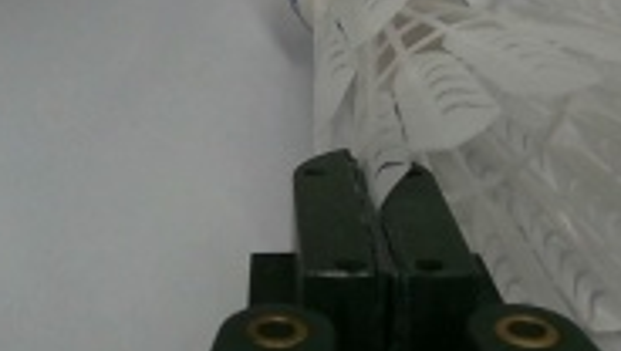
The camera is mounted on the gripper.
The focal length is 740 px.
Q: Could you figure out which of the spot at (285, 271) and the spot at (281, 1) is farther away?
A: spot at (281, 1)
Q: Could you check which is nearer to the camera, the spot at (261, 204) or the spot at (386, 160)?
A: spot at (386, 160)
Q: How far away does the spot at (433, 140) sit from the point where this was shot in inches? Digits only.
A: 3.8
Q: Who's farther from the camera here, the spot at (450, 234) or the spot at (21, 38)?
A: spot at (21, 38)
